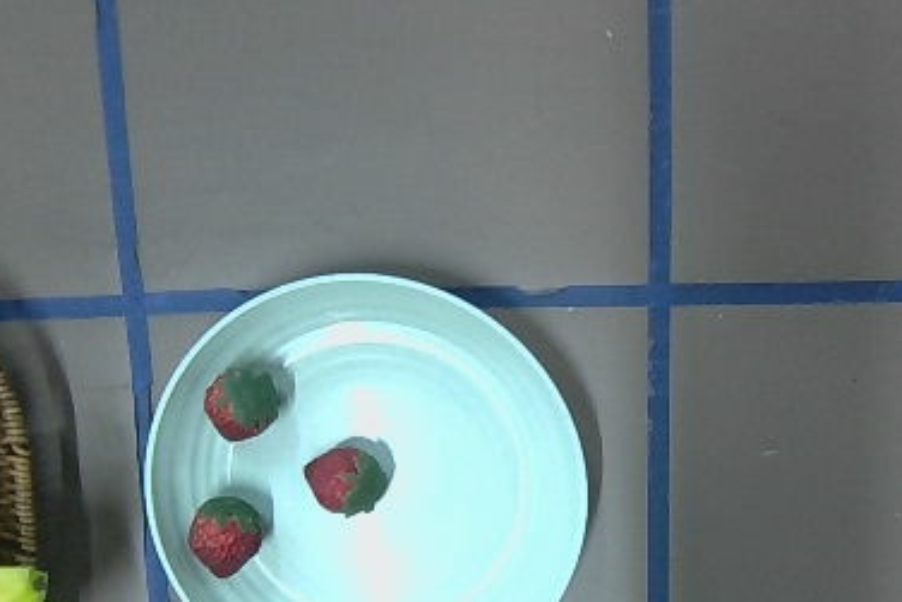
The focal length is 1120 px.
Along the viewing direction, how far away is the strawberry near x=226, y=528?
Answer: Maybe 49.1 cm.
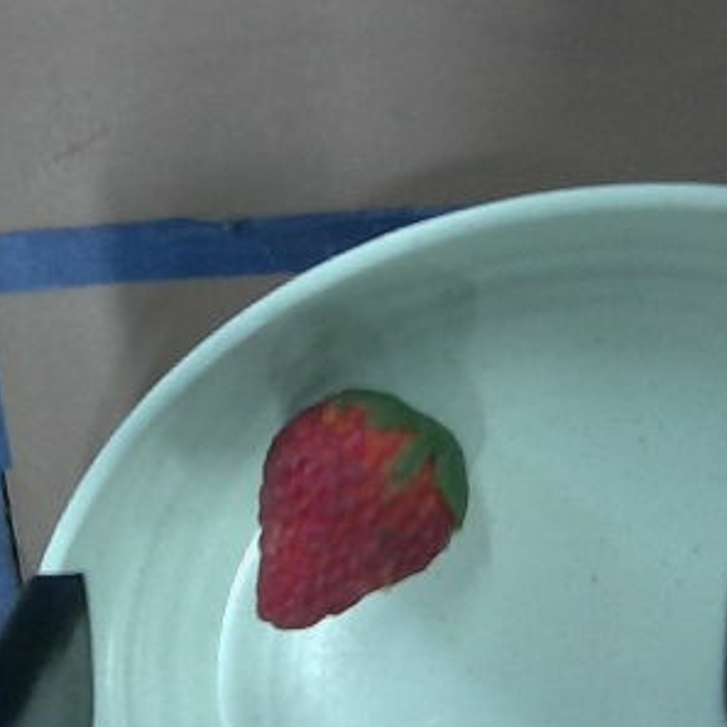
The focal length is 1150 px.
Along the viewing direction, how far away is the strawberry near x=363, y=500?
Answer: Maybe 17.8 cm.
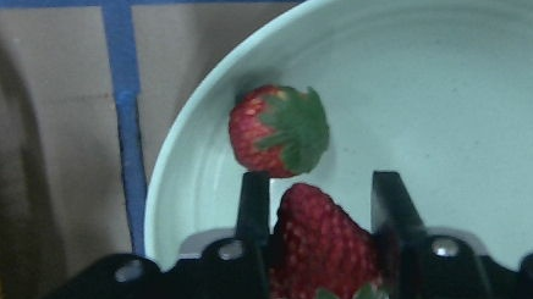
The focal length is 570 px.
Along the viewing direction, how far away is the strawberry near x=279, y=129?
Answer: Maybe 17.1 cm.
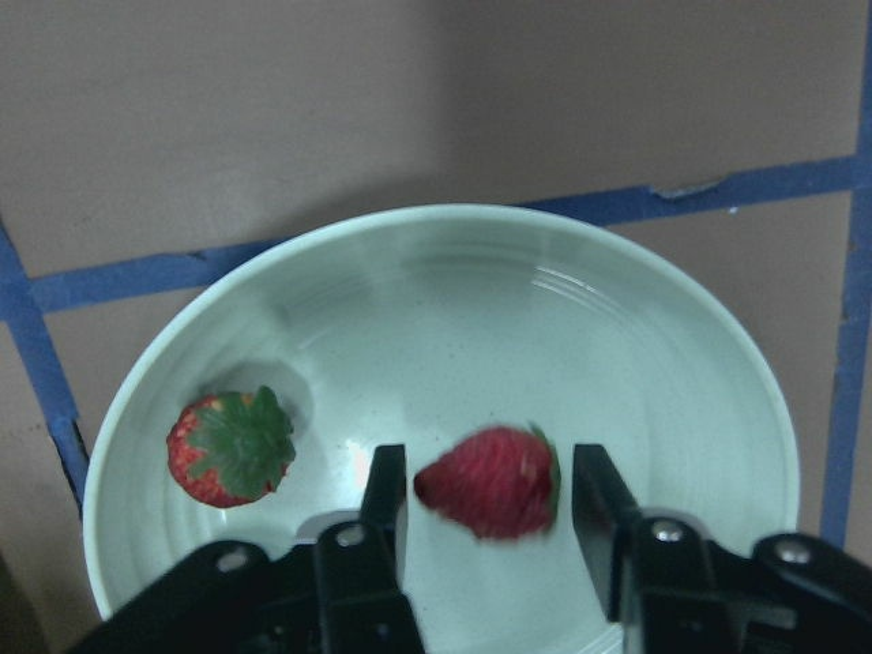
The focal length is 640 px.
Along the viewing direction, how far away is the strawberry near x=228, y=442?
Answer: Maybe 15.4 cm.
